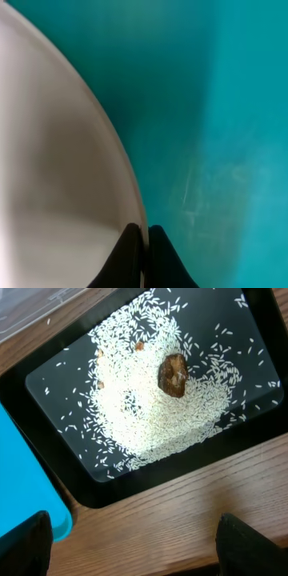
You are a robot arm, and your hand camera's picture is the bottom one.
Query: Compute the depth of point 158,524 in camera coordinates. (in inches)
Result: The camera is 14 in from point 158,524.
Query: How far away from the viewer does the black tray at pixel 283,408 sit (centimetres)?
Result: Depth: 27 cm.
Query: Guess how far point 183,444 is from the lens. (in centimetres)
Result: Roughly 31 cm from the viewpoint.
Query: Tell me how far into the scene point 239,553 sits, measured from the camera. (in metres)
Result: That's 0.08 m.
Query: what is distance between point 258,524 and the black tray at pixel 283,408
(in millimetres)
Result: I'd say 162 mm.
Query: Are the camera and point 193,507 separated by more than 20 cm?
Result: Yes.
